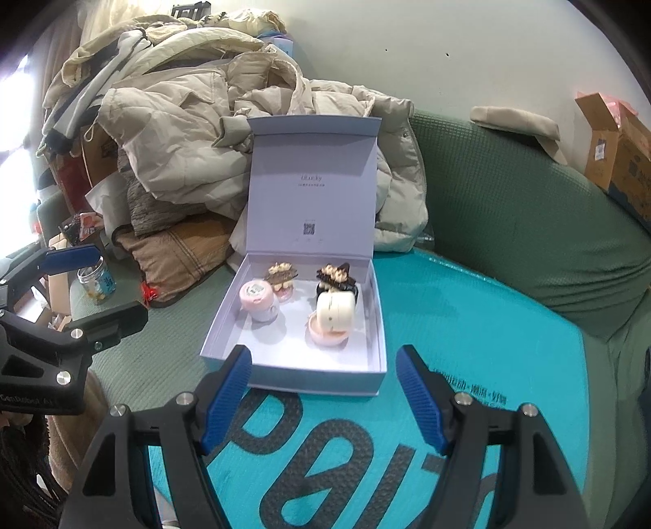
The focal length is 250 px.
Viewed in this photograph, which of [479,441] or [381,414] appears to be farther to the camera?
[381,414]

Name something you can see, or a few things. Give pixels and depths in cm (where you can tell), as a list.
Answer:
- pink jar [257, 301]: 33.9 cm
- pink dish [327, 335]: 33.9 cm
- cream round case [335, 311]: 31.4 cm
- glass jar [97, 280]
- open lavender gift box [293, 376]: 27.1 cm
- cardboard box [618, 154]

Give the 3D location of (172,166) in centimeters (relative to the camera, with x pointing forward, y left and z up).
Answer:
(33.5, 25.4, 19.5)

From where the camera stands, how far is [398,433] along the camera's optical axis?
10.08 inches

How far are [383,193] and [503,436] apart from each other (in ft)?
1.529

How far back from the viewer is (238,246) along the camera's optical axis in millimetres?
447

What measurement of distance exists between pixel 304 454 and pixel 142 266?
462mm

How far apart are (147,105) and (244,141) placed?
20.4 cm

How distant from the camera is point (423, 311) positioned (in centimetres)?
40.9

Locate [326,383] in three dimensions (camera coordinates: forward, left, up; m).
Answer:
(0.278, -0.005, -0.120)

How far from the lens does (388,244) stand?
0.506 meters

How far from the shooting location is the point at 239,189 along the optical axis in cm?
42.6

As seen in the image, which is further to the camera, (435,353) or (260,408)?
(435,353)

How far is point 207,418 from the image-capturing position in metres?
0.065

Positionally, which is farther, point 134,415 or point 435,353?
point 435,353

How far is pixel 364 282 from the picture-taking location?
0.453 metres

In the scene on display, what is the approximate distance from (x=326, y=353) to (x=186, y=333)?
231mm

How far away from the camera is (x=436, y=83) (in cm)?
44.6
